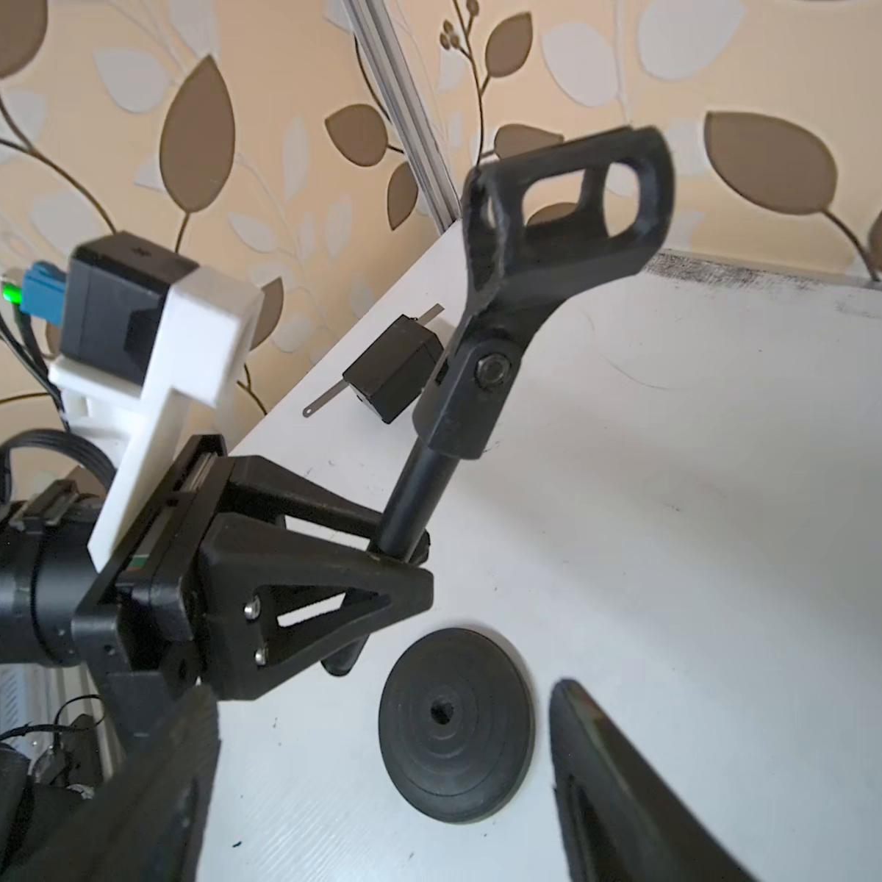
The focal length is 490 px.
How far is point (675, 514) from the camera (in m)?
0.358
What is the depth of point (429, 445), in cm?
15.3
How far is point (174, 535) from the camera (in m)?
0.170
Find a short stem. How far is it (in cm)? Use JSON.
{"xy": [826, 212], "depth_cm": 38.6}
